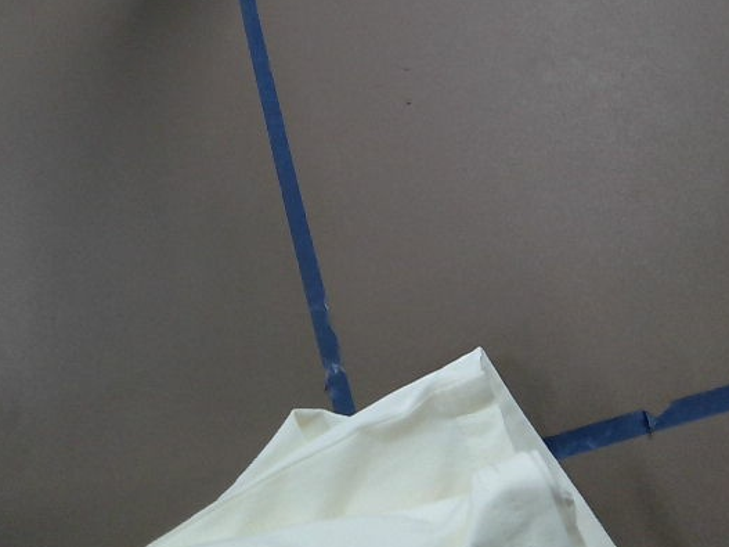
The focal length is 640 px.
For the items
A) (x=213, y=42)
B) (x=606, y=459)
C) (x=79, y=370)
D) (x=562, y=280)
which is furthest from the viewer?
(x=213, y=42)

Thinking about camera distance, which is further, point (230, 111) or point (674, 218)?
point (230, 111)

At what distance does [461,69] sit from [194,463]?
9.50 inches

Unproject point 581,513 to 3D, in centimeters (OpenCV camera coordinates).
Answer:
(8.8, 9.7, 25.8)

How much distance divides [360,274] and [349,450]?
0.277 ft

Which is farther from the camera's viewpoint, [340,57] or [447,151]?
[340,57]

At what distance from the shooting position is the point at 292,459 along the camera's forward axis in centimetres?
29.7

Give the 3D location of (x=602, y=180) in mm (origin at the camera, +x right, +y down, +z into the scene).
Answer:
(114, -44, 300)

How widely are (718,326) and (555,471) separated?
94 mm

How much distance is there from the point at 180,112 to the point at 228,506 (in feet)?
0.723

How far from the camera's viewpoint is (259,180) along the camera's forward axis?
1.150ft

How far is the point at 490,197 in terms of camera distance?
313 mm

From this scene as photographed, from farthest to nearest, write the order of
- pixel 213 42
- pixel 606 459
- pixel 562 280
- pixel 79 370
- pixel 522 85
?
pixel 213 42, pixel 79 370, pixel 522 85, pixel 562 280, pixel 606 459

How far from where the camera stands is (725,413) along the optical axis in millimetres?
260

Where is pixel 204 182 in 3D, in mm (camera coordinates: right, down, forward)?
(-89, -51, 360)

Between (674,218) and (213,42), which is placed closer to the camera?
(674,218)

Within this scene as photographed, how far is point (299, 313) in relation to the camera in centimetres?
32.3

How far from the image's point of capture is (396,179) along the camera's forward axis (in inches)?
12.95

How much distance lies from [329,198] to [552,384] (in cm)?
14.5

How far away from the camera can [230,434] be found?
31.5 centimetres

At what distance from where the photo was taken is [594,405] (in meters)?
0.274

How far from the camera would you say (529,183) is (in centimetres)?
30.9

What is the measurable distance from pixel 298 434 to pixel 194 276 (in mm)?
105
